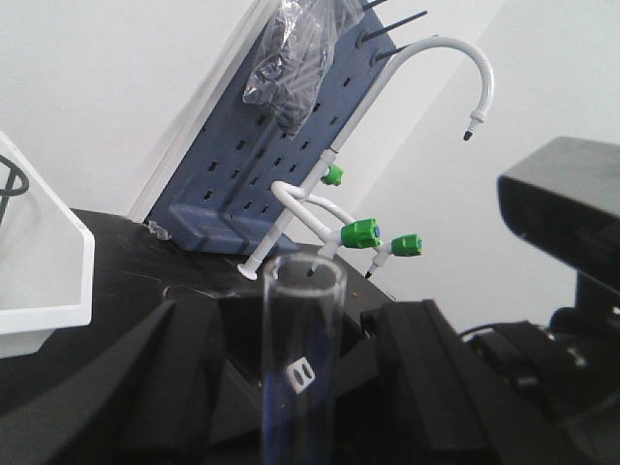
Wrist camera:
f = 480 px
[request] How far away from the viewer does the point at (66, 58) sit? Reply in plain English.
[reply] As far as I can tell, the point at (66, 58) is 22.6 inches from the camera.
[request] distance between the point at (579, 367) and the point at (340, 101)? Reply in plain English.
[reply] The Euclidean distance from the point at (579, 367) to the point at (340, 101) measures 37.0 inches.
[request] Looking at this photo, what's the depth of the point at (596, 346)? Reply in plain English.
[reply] The point at (596, 346) has a depth from the camera of 5.4 inches.
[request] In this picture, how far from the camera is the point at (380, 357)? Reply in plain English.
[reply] As far as I can tell, the point at (380, 357) is 4.1 inches from the camera.
